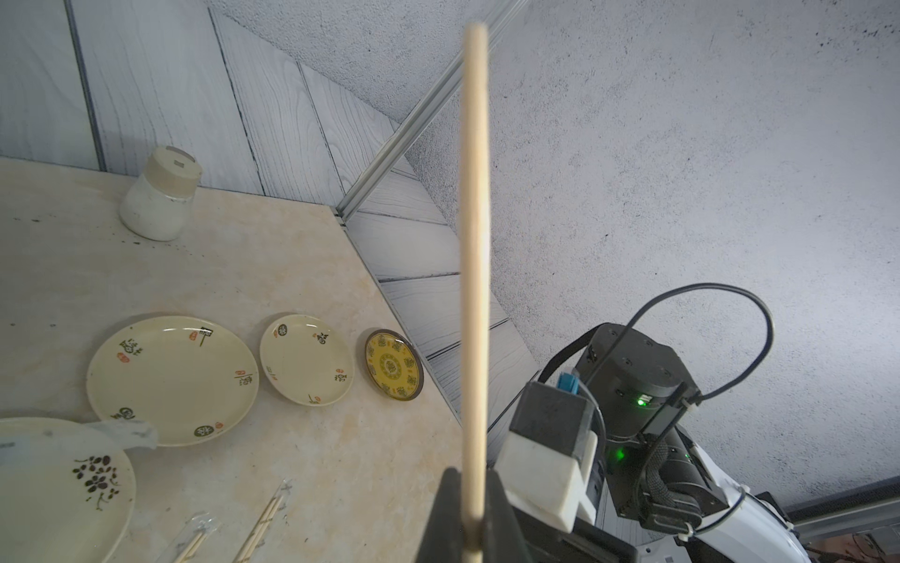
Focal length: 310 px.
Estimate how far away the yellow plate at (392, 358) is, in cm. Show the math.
Real span ≈ 14.9 cm
Edge pixels: (372, 333), (415, 397)
Apparent span = sqrt((415 - 372)^2 + (397 - 333)^2) = 77 px
Depth = focal length * real span / apparent span = 310 * 14.9 / 77 = 60.0 cm
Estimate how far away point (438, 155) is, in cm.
73.1
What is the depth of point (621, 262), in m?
0.61
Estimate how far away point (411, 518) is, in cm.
50.5
